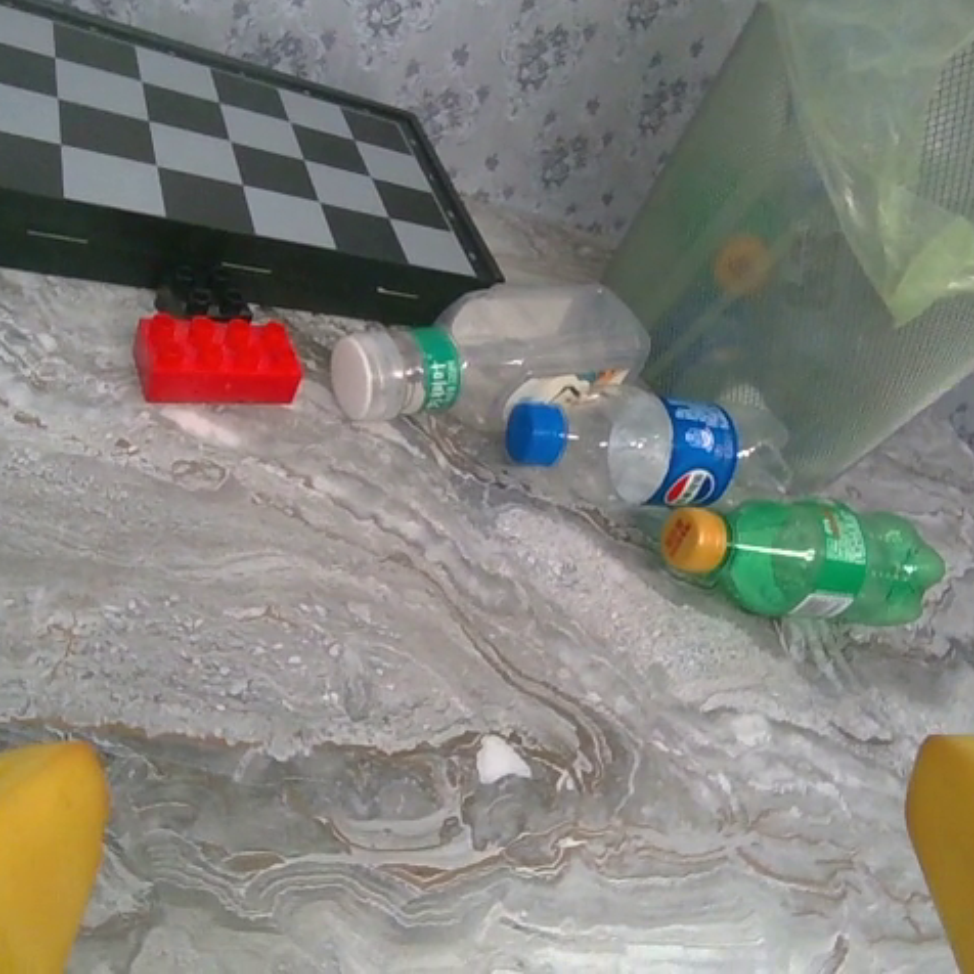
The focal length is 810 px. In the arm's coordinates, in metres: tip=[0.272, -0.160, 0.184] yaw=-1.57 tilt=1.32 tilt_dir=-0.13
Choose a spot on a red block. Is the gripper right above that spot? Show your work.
Red block: at (191, 361)
Spot straight below the gripper: below the picture
Offset right in the picture ≈ -0.073 m
Offset up in the picture ≈ 0.231 m
Picture right, in the arm's axes = (cos(yaw), sin(yaw)) = (cos(-1.57), sin(-1.57)) = (0.001, -1.000)
Picture up, in the arm's axes = (-sin(yaw), cos(yaw)) = (1.000, 0.001)
Move = offset right × picture right + offset up × picture up = -0.073 × (0.001, -1.000) + 0.231 × (1.000, 0.001) = (0.231, 0.073) m
Goal = tip + move = (0.272, -0.160) + (0.231, 0.073) = (0.503, -0.087) m
Length of the move = √(0.231² + 0.073²) = 0.242 m
Lined up (within 0.02 m)? 0.242 ≥ 0.02, so no
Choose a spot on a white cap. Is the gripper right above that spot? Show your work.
White cap: at (365, 359)
Spot straight below the gripper: below the picture
Offset right in the picture ≈ -0.007 m
Offset up in the picture ≈ 0.252 m
Picture right, in the arm's axes = (cos(yaw), sin(yaw)) = (cos(-1.57), sin(-1.57)) = (0.001, -1.000)
Picture up, in the arm's axes = (-sin(yaw), cos(yaw)) = (1.000, 0.001)
Move = offset right × picture right + offset up × picture up = -0.007 × (0.001, -1.000) + 0.252 × (1.000, 0.001) = (0.252, 0.007) m
Goal = tip + move = (0.272, -0.160) + (0.252, 0.007) = (0.524, -0.153) m
Length of the move = √(0.252² + 0.007²) = 0.252 m
Lined up (within 0.02 m)? 0.252 ≥ 0.02, so no
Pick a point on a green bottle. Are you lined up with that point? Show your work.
Green bottle: at (819, 559)
Spot straight below the gripper: below the picture
Offset right in the picture ≈ 0.219 m
Offset up in the picture ≈ 0.214 m
Picture right, in the arm's axes = (cos(yaw), sin(yaw)) = (cos(-1.57), sin(-1.57)) = (0.001, -1.000)
Picture up, in the arm's axes = (-sin(yaw), cos(yaw)) = (1.000, 0.001)
Move = offset right × picture right + offset up × picture up = 0.219 × (0.001, -1.000) + 0.214 × (1.000, 0.001) = (0.214, -0.219) m
Goal = tip + move = (0.272, -0.160) + (0.214, -0.219) = (0.486, -0.379) m
Length of the move = √(0.214² + (-0.219)²) = 0.306 m
Lined up (within 0.02 m)? 0.306 ≥ 0.02, so no
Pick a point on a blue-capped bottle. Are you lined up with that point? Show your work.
Blue-capped bottle: at (629, 447)
Spot straight below the gripper: below the picture
Offset right in the picture ≈ 0.127 m
Offset up in the picture ≈ 0.260 m
Picture right, in the arm's axes = (cos(yaw), sin(yaw)) = (cos(-1.57), sin(-1.57)) = (0.001, -1.000)
Picture up, in the arm's axes = (-sin(yaw), cos(yaw)) = (1.000, 0.001)
Move = offset right × picture right + offset up × picture up = 0.127 × (0.001, -1.000) + 0.260 × (1.000, 0.001) = (0.260, -0.127) m
Goal = tip + move = (0.272, -0.160) + (0.260, -0.127) = (0.532, -0.287) m
Length of the move = √(0.260² + (-0.127)²) = 0.289 m
Lined up (within 0.02 m)? 0.289 ≥ 0.02, so no
